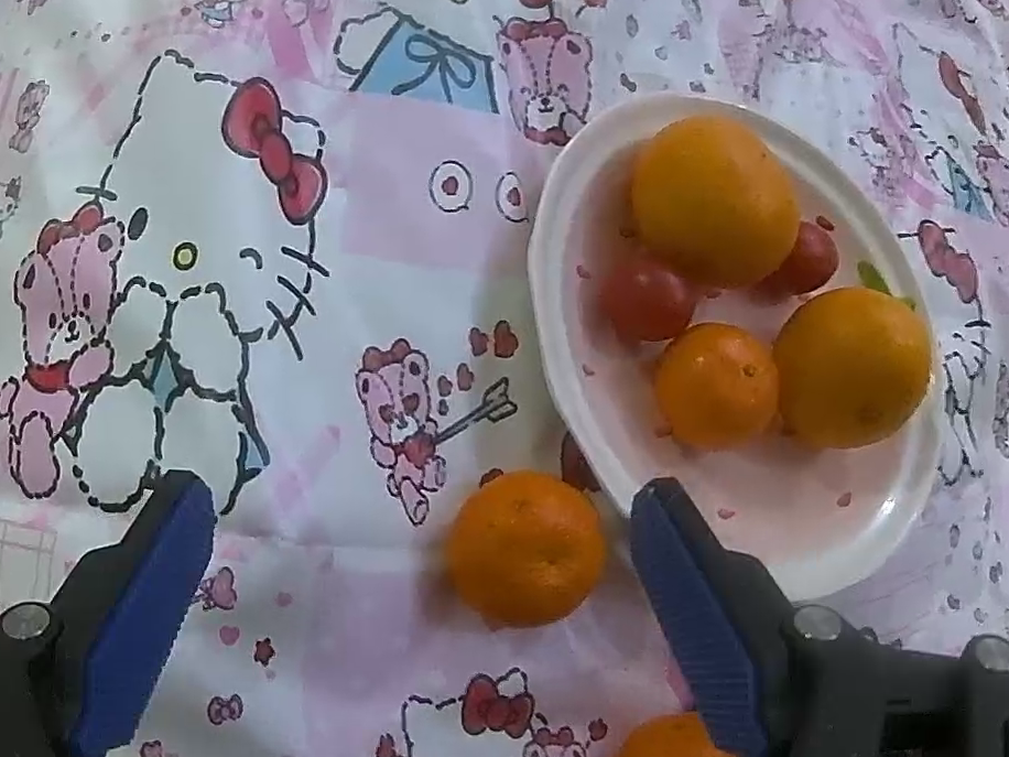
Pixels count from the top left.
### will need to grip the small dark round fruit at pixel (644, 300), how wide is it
3.2 cm

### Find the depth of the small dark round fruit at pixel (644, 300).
21.5 cm

